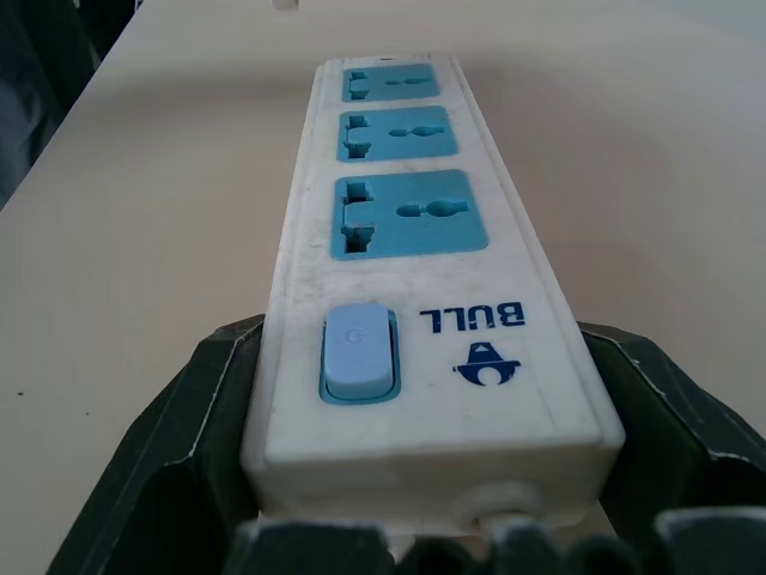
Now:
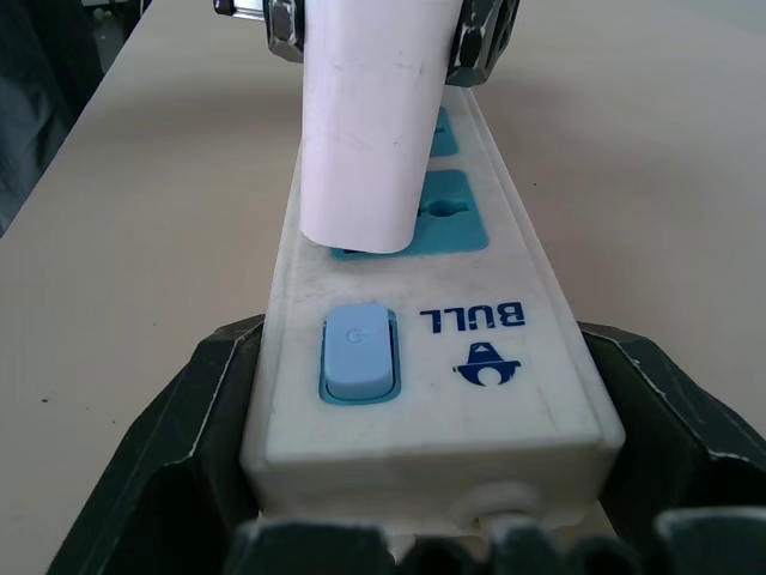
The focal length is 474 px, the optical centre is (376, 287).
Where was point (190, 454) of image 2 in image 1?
on the gripper
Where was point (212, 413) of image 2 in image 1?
on the gripper
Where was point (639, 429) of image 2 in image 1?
on the gripper
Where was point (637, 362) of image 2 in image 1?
on the gripper
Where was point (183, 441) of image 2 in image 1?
on the gripper
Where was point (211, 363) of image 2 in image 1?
on the gripper
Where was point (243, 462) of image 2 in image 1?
on the gripper
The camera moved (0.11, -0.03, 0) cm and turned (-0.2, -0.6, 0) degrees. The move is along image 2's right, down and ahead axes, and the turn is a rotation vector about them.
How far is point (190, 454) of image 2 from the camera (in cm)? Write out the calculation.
Same point in image 1: it moves with the camera, so can't triangulate
Depth by eye ≈ 5.9 cm
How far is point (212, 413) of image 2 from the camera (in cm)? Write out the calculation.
Same point in image 1: it moves with the camera, so can't triangulate
Depth by eye ≈ 6.5 cm
